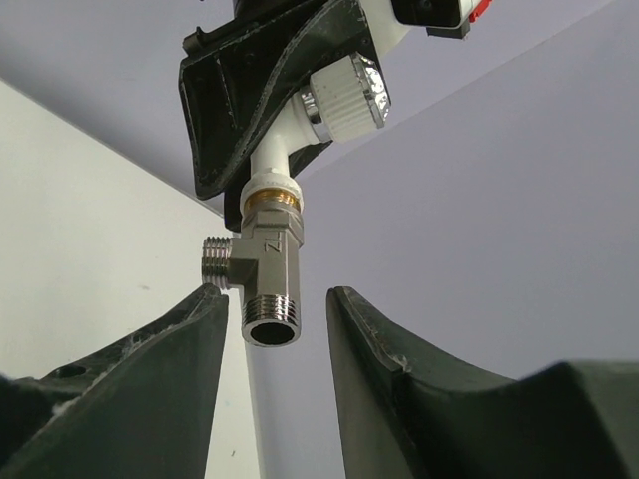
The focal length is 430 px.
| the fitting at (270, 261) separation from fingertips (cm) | 1.6 |
